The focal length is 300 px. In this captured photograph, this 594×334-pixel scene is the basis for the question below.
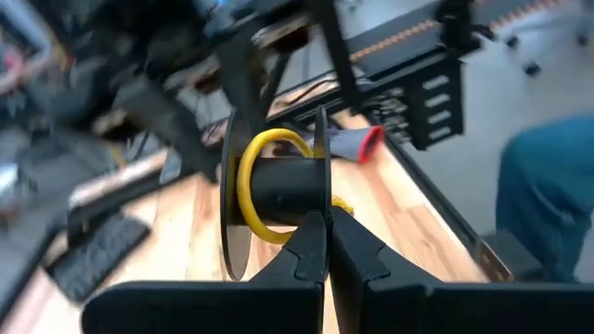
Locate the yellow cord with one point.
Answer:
[248,159]

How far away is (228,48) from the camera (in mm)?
188

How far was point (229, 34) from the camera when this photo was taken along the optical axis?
19.2cm

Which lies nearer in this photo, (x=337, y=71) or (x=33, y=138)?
(x=337, y=71)

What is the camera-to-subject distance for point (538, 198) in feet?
1.679

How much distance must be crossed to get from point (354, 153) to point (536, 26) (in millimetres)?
2116

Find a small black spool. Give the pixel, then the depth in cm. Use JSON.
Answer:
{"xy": [277, 189], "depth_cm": 11.7}

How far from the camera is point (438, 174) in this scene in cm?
135.7

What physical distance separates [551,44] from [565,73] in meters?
0.321

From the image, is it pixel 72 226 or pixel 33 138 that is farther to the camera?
pixel 33 138

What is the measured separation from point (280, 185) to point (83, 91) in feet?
0.520

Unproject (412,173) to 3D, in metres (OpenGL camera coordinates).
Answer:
(0.165, -0.005, -0.438)

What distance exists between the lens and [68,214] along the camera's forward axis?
2.311ft

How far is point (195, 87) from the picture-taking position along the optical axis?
22.2cm

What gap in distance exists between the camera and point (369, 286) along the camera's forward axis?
0.059 m

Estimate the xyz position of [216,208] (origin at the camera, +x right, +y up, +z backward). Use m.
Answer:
(-0.151, -0.070, -0.548)

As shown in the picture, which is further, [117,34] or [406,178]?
[406,178]

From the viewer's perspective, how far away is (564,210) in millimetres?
506

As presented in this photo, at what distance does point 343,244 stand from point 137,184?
28.98 inches
